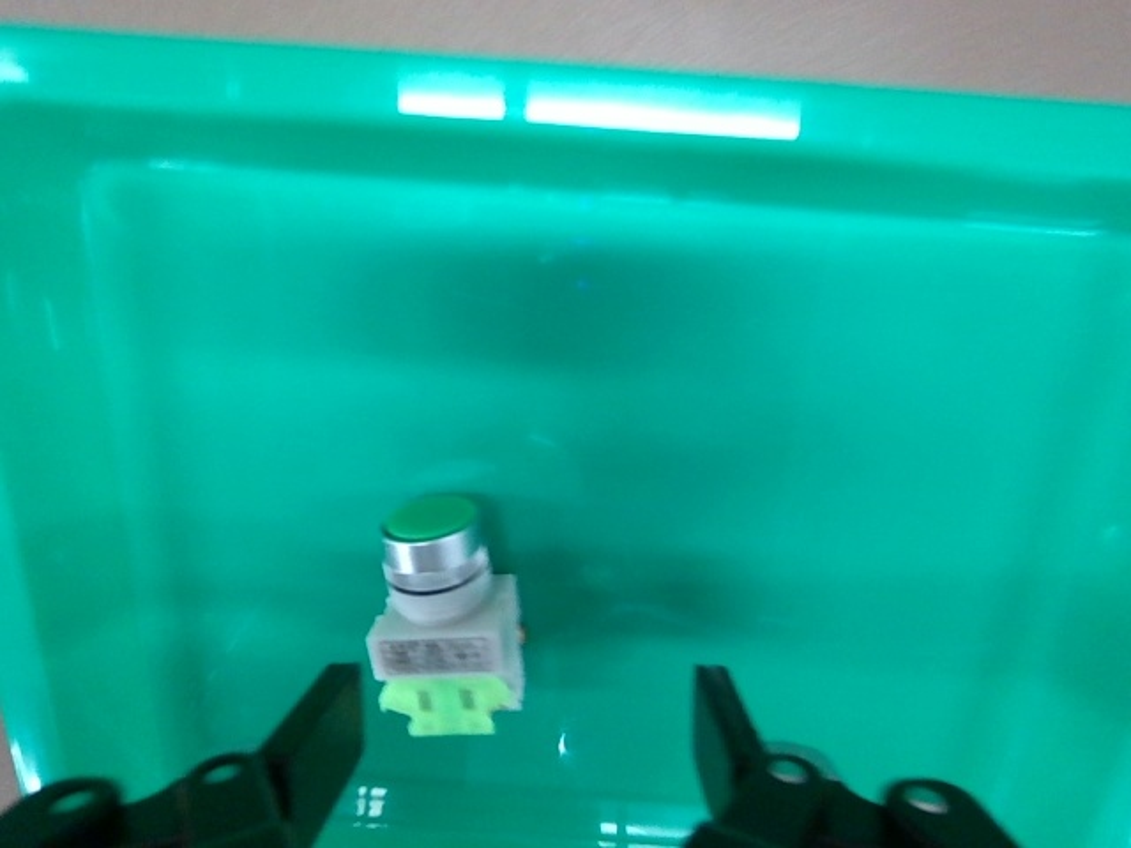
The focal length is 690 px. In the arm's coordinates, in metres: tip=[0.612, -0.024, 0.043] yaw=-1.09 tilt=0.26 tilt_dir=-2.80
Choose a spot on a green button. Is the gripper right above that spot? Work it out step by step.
Green button: at (442, 608)
Where the gripper would land: (542, 581)
Gap right in the image ≈ -0.024 m
Gap up in the image ≈ 0.007 m, ignoring height (the point only appears below the landing spot because of the viewpoint)
Image right, in the arm's axes = (cos(yaw), sin(yaw)) = (cos(-1.09), sin(-1.09)) = (0.462, -0.887)
Image up, in the arm's axes = (-sin(yaw), cos(yaw)) = (0.887, 0.462)
Move = gap right × image right + gap up × image up = -0.024 × (0.462, -0.887) + 0.007 × (0.887, 0.462) = (-0.005, 0.025) m
Target = tip + move = (0.612, -0.024) + (-0.005, 0.025) = (0.607, 0.001) m
Distance to move = √((-0.005)² + 0.025²) = 0.025 m
Lined up (within 0.02 m)? 0.025 ≥ 0.02, so no
